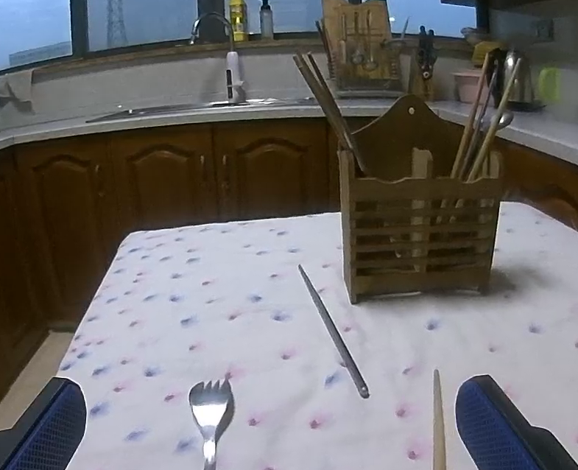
**Can you tell me whether the surface at (246, 386) or the surface at (319, 56) is closer to the camera?**
surface at (246, 386)

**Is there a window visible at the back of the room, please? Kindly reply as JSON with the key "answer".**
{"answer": "yes"}

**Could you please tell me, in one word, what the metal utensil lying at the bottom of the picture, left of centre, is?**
Fork

**Which is further off, the thin metal chopstick at (333, 331) or the surface at (9, 328)?**
surface at (9, 328)

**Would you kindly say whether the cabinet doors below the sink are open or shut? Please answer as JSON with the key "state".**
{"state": "shut"}

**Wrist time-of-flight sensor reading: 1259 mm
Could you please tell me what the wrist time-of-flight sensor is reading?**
The wrist time-of-flight sensor reads 1259 mm.

**Nearer to camera: the slatted wooden holder at (419, 231), or the surface at (495, 395)?**
surface at (495, 395)

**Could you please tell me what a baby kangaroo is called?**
A baby kangaroo is called a joey.

